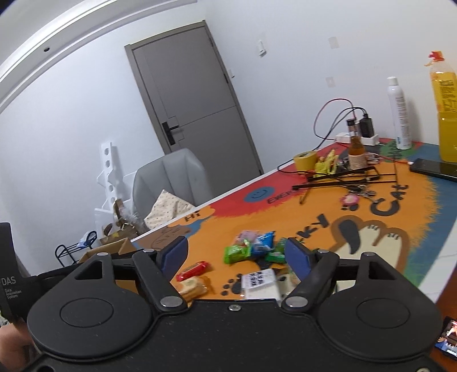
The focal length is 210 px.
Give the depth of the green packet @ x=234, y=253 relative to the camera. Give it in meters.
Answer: The depth is 0.377 m.
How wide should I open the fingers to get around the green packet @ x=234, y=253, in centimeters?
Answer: Probably around 3.3 cm.
